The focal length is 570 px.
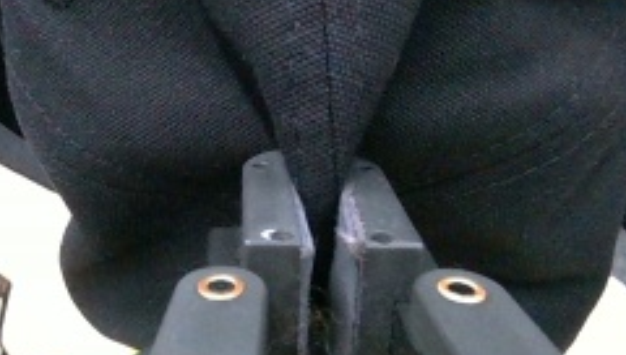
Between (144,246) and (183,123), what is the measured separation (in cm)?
4.4

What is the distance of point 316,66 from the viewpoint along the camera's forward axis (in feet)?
0.302

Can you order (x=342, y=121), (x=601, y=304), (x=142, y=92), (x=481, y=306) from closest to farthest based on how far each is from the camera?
(x=481, y=306) < (x=342, y=121) < (x=142, y=92) < (x=601, y=304)

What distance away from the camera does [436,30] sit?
0.363ft

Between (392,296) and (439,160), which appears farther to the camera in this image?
(439,160)

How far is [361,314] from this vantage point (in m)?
0.085

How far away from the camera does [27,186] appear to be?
19.96 inches

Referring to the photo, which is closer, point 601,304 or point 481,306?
point 481,306

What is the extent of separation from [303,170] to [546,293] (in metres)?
0.088

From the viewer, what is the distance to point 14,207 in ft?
1.582

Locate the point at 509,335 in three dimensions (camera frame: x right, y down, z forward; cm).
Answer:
(2.2, 1.8, 6.7)

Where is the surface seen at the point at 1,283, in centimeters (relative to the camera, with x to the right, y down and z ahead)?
(-14.9, 5.1, 25.8)

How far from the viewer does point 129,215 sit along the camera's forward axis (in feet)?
0.449

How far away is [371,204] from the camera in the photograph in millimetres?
92

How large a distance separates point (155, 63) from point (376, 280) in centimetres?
6.4

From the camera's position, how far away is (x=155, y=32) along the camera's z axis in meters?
0.111

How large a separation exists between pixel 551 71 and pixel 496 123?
15 mm

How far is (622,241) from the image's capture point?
67.36 inches

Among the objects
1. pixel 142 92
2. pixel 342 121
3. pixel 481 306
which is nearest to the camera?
pixel 481 306

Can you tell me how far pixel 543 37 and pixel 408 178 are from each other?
38 millimetres

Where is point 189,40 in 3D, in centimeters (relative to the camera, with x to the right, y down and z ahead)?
(-2.5, -2.7, 11.0)

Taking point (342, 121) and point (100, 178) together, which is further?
point (100, 178)

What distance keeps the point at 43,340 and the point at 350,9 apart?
37.9cm
